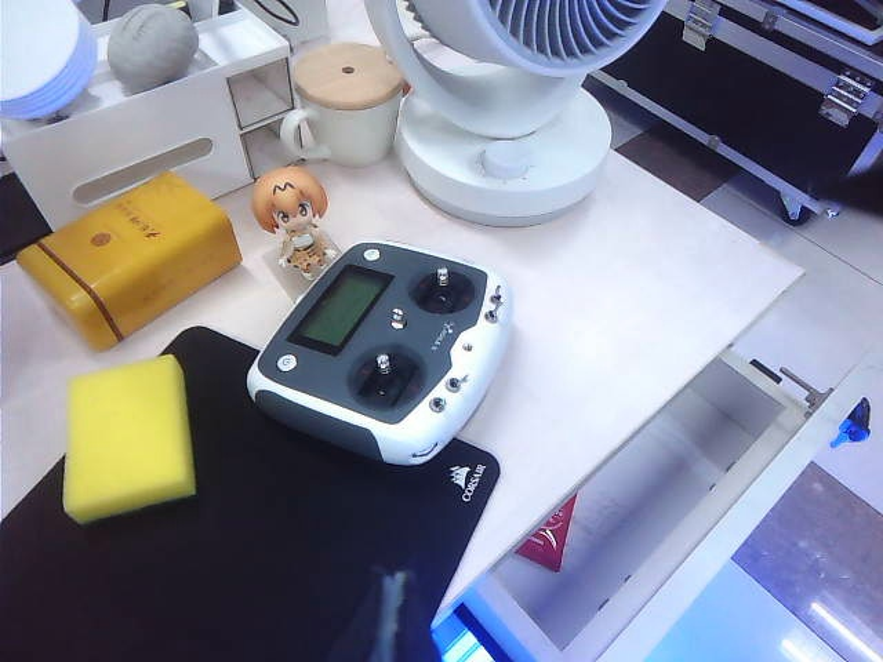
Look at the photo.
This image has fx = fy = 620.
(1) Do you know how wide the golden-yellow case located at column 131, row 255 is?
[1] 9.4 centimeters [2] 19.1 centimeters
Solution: 1
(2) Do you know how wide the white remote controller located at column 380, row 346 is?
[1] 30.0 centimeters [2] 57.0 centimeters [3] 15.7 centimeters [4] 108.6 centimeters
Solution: 3
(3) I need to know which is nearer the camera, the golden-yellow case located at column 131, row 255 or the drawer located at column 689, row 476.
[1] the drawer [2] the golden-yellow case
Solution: 2
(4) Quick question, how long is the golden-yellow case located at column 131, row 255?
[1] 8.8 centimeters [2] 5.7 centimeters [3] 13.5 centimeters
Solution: 3
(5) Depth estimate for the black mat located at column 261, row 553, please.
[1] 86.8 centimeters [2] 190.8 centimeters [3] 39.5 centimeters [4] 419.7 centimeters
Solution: 3
